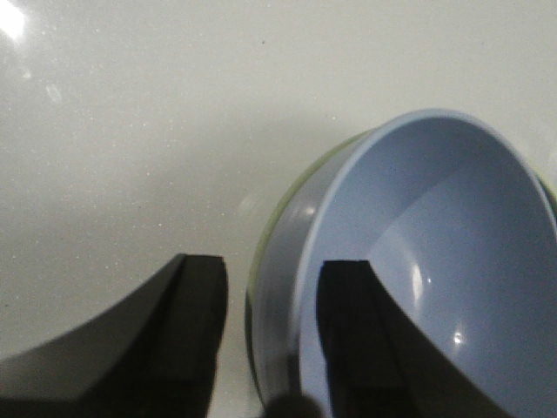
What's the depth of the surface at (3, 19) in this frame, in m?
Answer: 0.184 m
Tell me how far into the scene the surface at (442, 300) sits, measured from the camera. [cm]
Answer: 19.2 cm
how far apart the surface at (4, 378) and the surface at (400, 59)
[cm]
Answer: 21.0 cm
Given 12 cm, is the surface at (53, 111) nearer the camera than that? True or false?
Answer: false
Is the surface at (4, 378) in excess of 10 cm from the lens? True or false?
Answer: false
